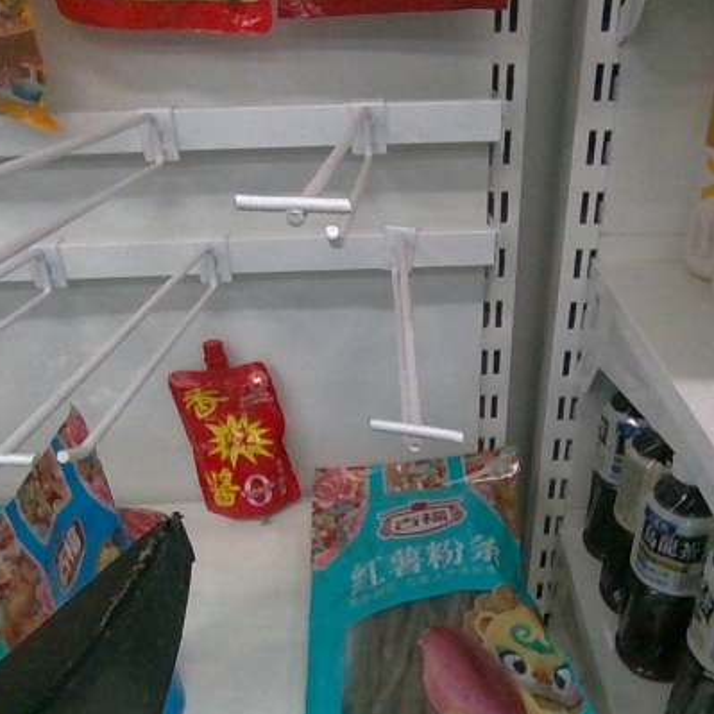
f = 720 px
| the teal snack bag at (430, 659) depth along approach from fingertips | 25.3 cm |
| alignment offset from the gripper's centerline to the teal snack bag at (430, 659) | 0.1 cm to the right / 33.1 cm down |
